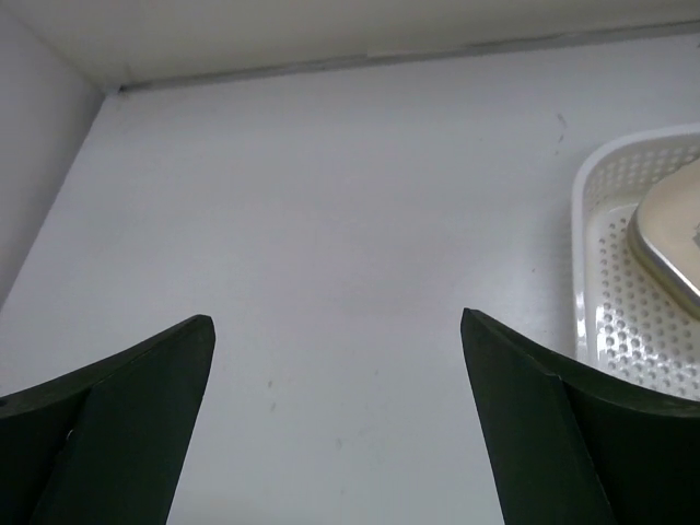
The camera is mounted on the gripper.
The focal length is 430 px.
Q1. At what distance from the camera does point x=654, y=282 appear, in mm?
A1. 410 millimeters

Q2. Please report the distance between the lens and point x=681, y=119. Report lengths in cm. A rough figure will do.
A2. 48 centimeters

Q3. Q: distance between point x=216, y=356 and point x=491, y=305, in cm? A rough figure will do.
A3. 34 centimeters

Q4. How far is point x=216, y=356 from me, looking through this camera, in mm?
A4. 543 millimeters

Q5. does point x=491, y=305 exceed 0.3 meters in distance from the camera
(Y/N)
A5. Y

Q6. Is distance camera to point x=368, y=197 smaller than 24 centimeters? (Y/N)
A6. N

